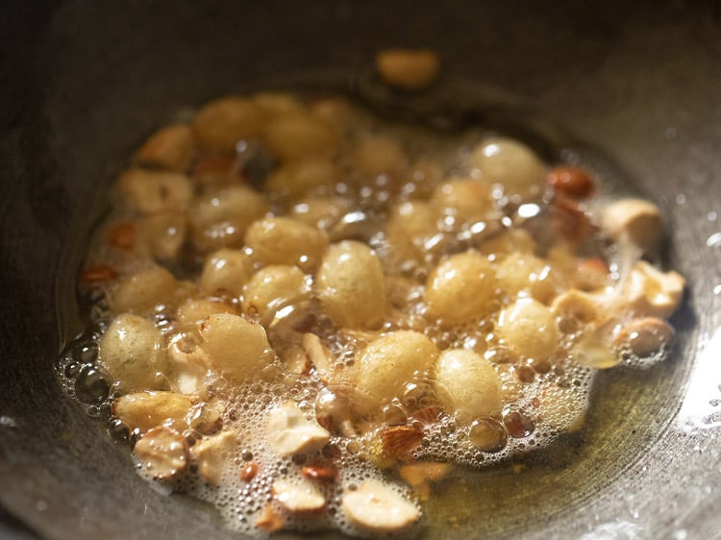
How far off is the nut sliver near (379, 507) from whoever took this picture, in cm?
Looks like 20.4 cm.

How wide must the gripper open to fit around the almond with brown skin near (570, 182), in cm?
Something like 0.7 cm.

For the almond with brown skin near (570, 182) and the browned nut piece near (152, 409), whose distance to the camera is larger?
The almond with brown skin is farther.

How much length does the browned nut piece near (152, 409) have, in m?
That's around 0.014 m.

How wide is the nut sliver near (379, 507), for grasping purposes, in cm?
The nut sliver near (379, 507): about 0.8 cm.

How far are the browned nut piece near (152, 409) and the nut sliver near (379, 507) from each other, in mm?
About 44 mm.

